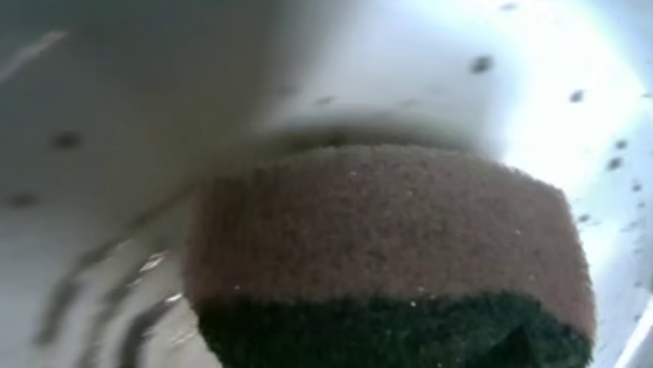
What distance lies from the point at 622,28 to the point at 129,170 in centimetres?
8.2

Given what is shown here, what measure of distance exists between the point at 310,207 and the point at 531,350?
1.36 inches

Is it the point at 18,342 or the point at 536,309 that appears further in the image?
the point at 18,342

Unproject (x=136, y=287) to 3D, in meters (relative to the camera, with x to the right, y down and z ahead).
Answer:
(-0.033, 0.018, 0.094)

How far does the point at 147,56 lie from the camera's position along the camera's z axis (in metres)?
0.077

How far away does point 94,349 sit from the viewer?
3.84 inches

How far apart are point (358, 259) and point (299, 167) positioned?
16 millimetres

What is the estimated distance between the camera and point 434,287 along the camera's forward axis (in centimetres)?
6.3

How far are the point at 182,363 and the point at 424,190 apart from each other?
0.064 m

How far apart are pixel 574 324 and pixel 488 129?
38 millimetres

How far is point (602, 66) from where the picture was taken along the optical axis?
0.091 metres

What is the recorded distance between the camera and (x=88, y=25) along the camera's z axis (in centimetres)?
7.3

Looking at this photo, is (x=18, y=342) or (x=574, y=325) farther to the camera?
(x=18, y=342)

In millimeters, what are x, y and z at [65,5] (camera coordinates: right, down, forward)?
(-33, -23, 71)

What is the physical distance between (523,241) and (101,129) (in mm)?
62

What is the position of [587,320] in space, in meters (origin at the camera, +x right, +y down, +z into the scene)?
(0.037, 0.019, 0.073)

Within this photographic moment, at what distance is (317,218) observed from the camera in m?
0.067

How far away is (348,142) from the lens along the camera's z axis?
0.090 meters

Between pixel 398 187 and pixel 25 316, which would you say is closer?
pixel 398 187

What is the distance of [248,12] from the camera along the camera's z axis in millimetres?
78

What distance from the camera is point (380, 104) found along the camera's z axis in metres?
0.088
